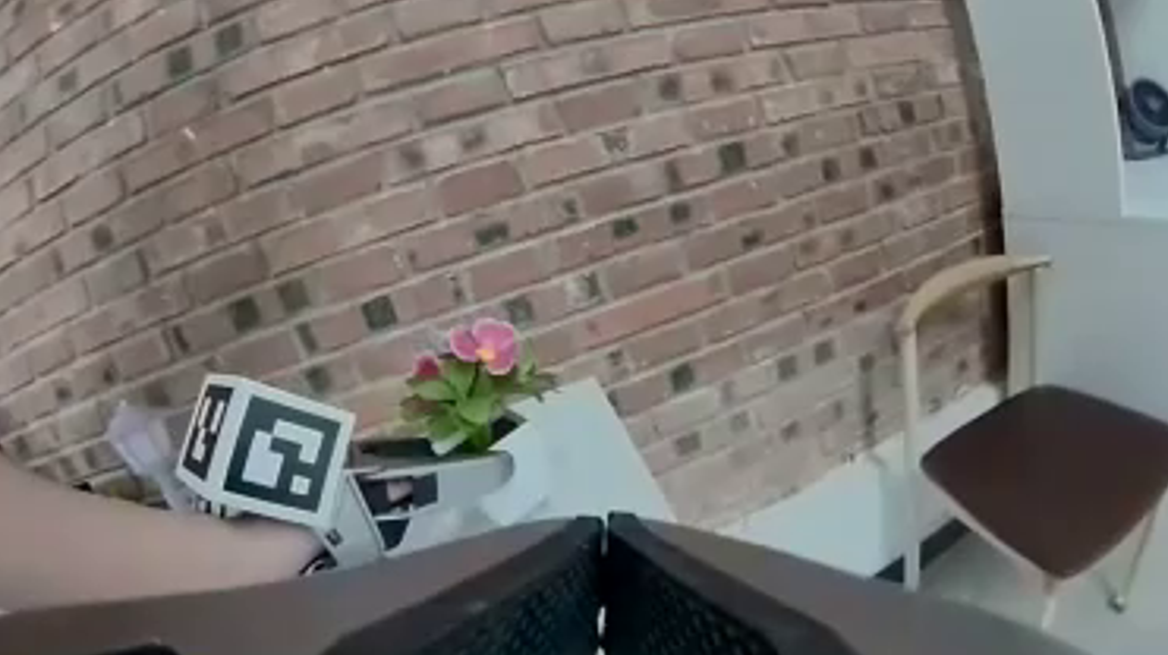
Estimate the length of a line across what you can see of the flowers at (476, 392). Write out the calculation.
Physical span ≈ 6.8 cm
Edges: (437, 353), (503, 420)
Apparent span = sqrt((503 - 437)^2 + (420 - 353)^2) = 94 px
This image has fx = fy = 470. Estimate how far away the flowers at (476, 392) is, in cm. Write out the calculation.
Distance from the camera = focal length * physical span / apparent span = 470 * 6.8 / 94 = 34.0 cm
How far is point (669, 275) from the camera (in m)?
0.688
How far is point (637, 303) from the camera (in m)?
0.681
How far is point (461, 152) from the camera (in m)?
0.588
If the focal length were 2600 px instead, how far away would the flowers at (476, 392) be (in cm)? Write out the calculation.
Distance from the camera = focal length * physical span / apparent span = 2600 * 6.8 / 94 = 188.1 cm
